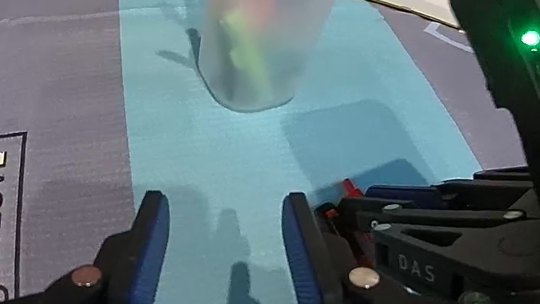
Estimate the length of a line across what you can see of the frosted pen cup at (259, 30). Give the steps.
Real size ≈ 6.8 cm
Edges: (204, 24), (318, 38)
Size in pixels = √((318 - 204)² + (38 - 24)²) = 115 px
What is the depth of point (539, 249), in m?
0.076
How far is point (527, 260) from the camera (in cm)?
7.4
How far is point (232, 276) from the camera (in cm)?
17.7
